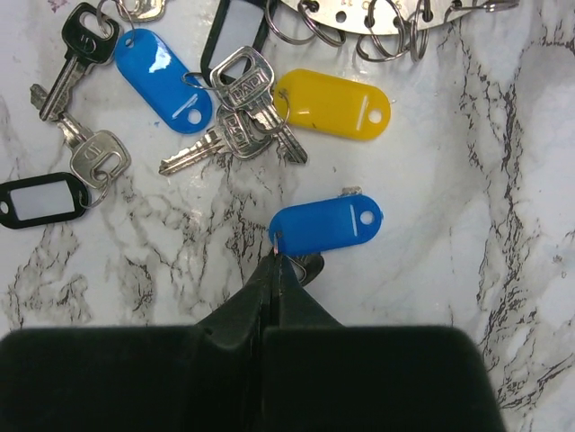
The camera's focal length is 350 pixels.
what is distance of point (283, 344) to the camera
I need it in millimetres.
That's 33 mm.
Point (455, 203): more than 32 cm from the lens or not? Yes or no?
no
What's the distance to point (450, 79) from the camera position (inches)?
I'd say 5.7 in.
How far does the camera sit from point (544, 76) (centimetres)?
Close to 14.2 cm.
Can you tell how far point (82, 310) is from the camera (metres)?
It's roughly 0.171 m from the lens.
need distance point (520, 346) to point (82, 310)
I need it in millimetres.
Approximately 210 mm.
